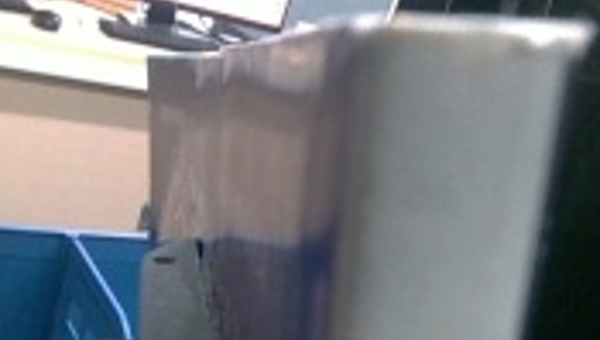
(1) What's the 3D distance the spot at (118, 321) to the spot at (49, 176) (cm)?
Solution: Around 135.5cm
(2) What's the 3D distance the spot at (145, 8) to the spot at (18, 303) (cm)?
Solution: Around 173.5cm
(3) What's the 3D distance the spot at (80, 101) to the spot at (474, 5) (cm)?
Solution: Around 80.9cm
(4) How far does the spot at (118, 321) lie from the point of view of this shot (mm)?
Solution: Around 250mm
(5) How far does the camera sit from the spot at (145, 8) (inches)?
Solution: Around 76.6in
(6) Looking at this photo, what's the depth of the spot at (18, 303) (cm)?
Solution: Around 30.0cm
